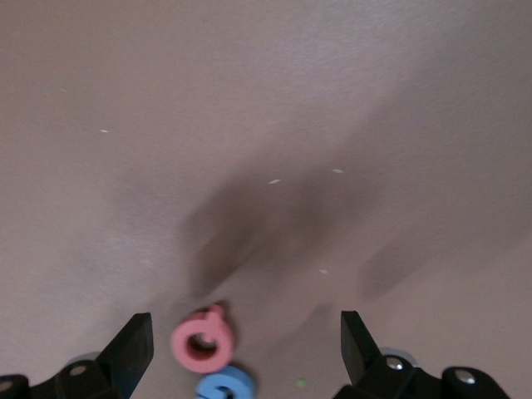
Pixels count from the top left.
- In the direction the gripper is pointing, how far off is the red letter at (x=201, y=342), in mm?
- The red letter at (x=201, y=342) is 16 mm ahead.
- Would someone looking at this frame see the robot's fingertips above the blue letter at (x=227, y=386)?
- Yes.
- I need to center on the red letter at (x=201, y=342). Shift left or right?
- Easy: left.
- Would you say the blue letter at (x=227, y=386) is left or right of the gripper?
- Hmm, left.
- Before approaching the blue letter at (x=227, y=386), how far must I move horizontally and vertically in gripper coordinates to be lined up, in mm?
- Go 13 mm left and 51 mm down.
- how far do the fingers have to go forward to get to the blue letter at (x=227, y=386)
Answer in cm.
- Close to 1.6 cm.
